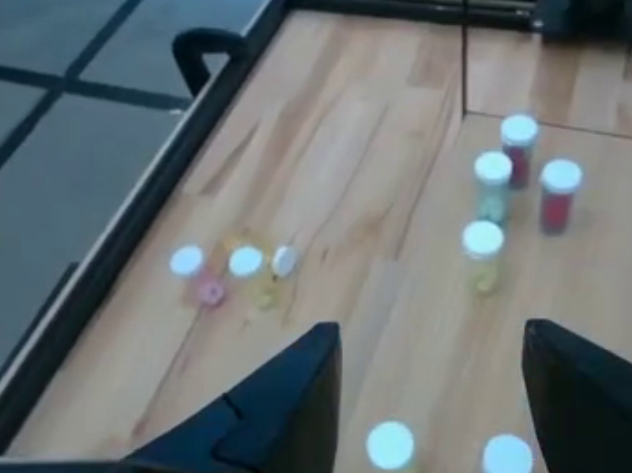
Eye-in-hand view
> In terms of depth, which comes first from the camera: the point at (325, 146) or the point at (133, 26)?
It's the point at (325, 146).
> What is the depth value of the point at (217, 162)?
Approximately 62.8 cm.
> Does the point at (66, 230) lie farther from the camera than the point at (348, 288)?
yes
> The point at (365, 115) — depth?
62.2 cm or so.
